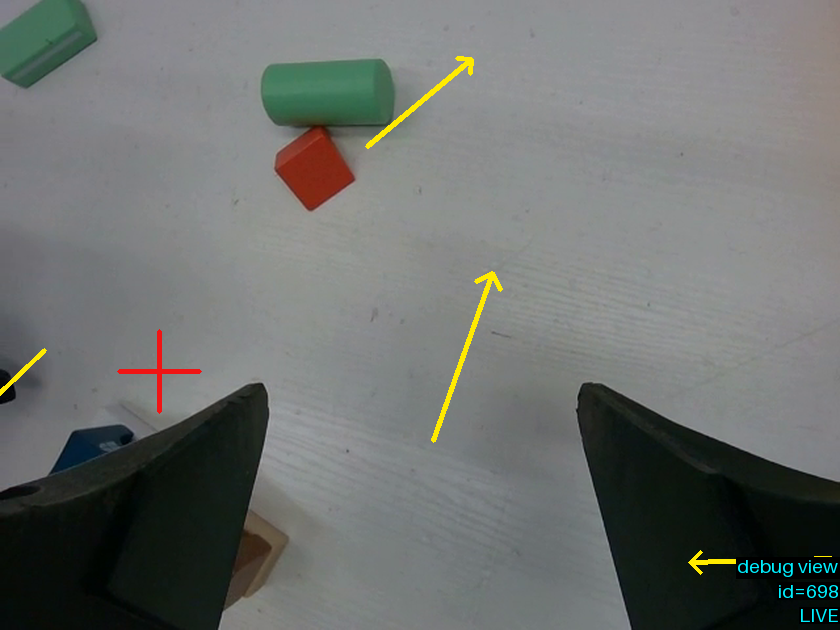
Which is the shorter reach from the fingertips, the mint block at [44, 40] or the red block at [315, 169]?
the red block

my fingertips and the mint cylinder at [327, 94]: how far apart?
6.2 inches

